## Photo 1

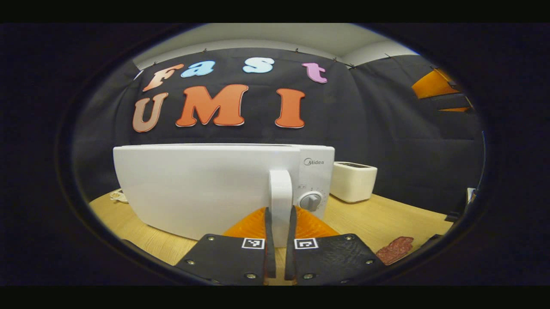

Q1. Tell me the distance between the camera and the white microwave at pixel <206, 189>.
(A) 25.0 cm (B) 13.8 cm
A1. (B) 13.8 cm

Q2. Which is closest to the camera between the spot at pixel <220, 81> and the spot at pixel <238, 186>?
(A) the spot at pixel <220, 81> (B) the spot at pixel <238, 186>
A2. (B) the spot at pixel <238, 186>

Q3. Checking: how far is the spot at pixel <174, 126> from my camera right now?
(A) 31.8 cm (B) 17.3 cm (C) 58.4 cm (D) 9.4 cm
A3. (C) 58.4 cm

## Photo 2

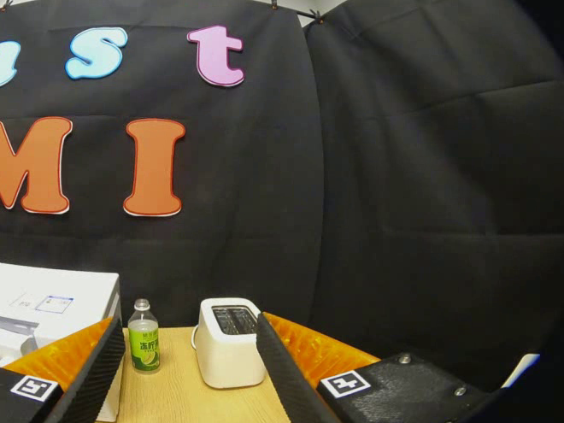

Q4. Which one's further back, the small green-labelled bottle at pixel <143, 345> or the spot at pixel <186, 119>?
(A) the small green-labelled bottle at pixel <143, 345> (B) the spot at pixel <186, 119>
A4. (B) the spot at pixel <186, 119>

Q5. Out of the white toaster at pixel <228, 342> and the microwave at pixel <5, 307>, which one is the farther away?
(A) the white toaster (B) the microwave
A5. (A) the white toaster

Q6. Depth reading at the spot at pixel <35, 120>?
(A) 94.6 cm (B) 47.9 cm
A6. (B) 47.9 cm

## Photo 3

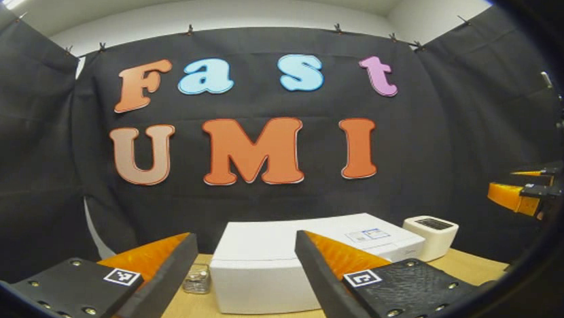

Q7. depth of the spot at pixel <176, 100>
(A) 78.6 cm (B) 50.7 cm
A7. (A) 78.6 cm

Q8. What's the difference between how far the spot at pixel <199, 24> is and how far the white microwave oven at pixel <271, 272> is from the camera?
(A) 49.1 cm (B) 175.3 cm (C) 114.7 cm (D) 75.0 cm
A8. (D) 75.0 cm

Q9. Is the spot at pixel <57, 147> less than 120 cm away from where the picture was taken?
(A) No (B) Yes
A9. (B) Yes

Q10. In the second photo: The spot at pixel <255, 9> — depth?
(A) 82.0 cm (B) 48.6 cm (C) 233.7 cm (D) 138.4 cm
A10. (A) 82.0 cm

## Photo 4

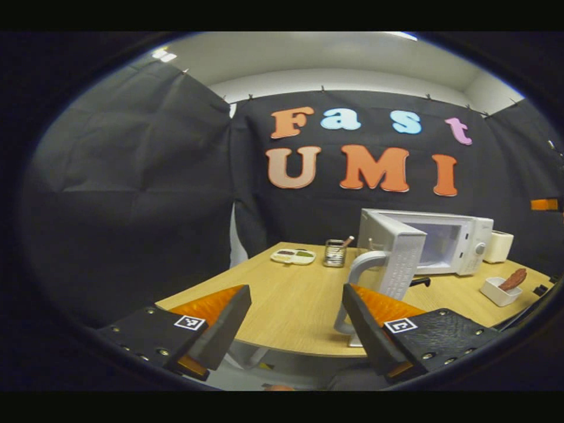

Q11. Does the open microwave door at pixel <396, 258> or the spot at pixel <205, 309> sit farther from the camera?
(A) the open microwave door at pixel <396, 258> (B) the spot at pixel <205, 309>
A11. (A) the open microwave door at pixel <396, 258>

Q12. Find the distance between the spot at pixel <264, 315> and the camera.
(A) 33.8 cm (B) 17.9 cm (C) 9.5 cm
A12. (A) 33.8 cm

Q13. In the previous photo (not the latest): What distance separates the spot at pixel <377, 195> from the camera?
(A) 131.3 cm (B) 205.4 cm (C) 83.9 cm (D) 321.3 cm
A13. (C) 83.9 cm

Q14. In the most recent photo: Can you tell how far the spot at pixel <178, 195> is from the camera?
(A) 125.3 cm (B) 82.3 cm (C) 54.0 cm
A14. (B) 82.3 cm

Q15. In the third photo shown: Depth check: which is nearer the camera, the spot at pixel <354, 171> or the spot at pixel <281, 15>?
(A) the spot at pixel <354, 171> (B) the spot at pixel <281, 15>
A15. (A) the spot at pixel <354, 171>

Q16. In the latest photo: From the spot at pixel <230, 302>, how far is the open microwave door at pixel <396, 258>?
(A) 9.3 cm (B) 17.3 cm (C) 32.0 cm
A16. (B) 17.3 cm

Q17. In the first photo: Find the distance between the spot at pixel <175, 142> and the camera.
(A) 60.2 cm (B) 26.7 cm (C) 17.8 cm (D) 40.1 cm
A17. (A) 60.2 cm

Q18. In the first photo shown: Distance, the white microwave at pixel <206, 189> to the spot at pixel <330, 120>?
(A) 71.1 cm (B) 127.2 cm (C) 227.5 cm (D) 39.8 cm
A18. (A) 71.1 cm

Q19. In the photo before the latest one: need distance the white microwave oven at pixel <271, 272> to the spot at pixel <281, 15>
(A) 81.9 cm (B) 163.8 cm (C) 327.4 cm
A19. (B) 163.8 cm

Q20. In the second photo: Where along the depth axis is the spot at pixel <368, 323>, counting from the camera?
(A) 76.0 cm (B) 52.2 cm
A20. (A) 76.0 cm

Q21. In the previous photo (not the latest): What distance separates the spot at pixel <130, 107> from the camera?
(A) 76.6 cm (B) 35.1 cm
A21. (A) 76.6 cm

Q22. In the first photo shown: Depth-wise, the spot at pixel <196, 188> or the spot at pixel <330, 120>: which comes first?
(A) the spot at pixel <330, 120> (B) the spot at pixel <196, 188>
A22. (B) the spot at pixel <196, 188>

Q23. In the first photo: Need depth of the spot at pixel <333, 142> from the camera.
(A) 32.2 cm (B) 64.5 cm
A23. (B) 64.5 cm

